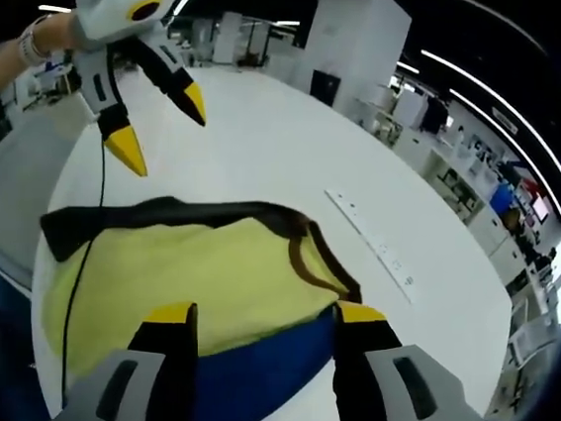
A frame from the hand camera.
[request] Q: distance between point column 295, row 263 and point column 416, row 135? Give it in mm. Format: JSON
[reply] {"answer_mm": 2215}
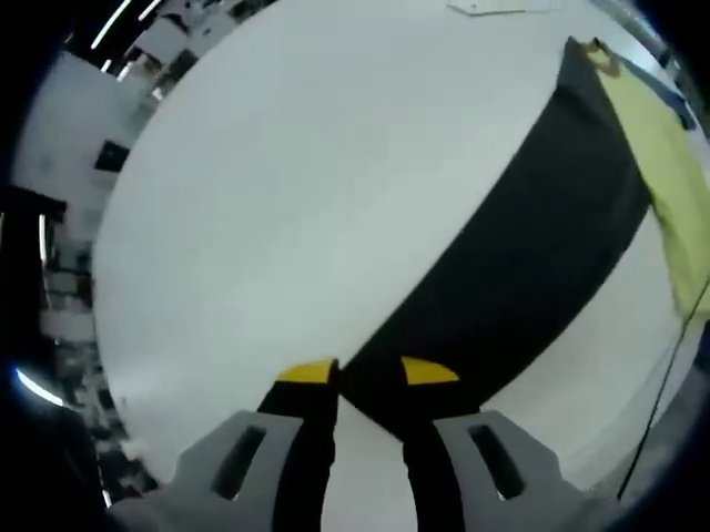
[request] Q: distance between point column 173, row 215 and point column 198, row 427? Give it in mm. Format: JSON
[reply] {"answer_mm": 303}
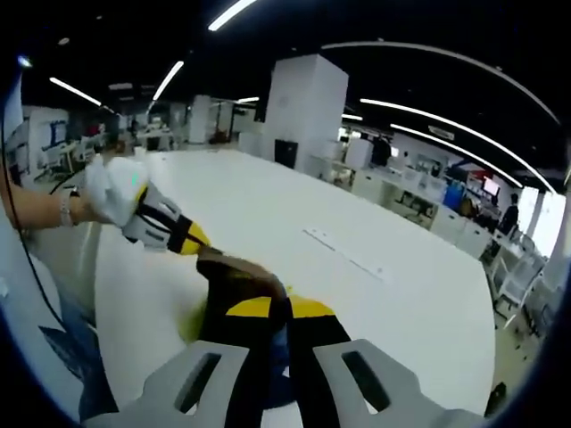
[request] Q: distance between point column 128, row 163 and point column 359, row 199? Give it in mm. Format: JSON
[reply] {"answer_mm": 1048}
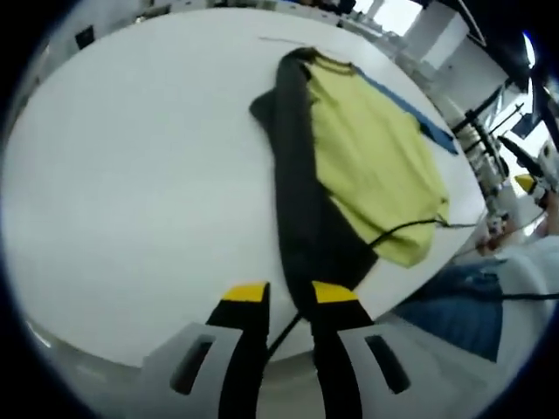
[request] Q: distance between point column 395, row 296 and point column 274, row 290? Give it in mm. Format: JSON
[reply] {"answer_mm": 134}
